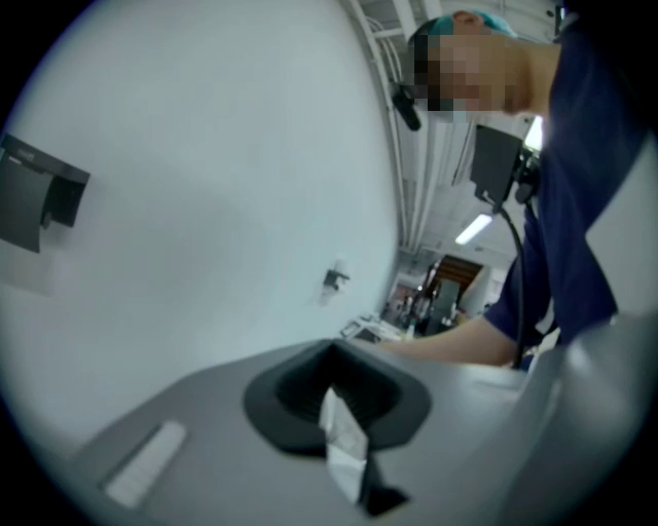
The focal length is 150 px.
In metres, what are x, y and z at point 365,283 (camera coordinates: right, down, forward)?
(0.424, 0.223, 1.777)

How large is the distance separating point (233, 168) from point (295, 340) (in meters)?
0.82

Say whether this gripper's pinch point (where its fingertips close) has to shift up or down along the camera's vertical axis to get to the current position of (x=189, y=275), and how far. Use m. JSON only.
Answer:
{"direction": "up", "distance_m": 0.025}

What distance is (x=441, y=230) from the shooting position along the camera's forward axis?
289.2cm

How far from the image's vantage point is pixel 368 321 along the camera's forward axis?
6.142 ft

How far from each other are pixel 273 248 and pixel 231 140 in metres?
0.34

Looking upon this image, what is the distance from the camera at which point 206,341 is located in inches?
14.28

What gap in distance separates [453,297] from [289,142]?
4192 mm

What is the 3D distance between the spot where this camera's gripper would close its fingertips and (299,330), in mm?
783

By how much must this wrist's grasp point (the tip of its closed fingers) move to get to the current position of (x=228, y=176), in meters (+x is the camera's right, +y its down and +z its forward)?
(-0.256, -0.271, 0.205)

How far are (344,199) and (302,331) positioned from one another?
30.90 inches

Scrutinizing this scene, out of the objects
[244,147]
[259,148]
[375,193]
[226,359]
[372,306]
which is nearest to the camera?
[244,147]

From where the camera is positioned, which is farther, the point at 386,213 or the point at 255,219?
the point at 386,213

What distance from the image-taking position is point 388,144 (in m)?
1.24

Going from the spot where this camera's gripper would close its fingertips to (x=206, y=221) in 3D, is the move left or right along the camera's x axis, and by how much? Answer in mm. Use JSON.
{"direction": "left", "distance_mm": 299}

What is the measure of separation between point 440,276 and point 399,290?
1403 mm

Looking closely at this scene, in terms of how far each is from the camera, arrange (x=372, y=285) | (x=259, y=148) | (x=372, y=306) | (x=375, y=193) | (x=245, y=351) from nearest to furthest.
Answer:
(x=259, y=148) → (x=245, y=351) → (x=375, y=193) → (x=372, y=285) → (x=372, y=306)

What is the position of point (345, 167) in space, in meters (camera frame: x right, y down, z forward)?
(0.090, -0.518, 0.754)

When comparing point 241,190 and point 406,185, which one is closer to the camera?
point 241,190

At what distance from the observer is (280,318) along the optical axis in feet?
2.11

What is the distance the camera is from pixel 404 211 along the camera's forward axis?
2340mm

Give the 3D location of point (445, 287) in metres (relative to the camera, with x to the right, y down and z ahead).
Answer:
(2.769, 0.551, 3.173)

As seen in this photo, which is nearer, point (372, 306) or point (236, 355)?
point (236, 355)

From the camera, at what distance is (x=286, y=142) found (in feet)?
1.36

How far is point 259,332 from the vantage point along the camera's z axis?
552mm

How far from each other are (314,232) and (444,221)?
3.05 m

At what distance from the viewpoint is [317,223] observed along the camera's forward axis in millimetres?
687
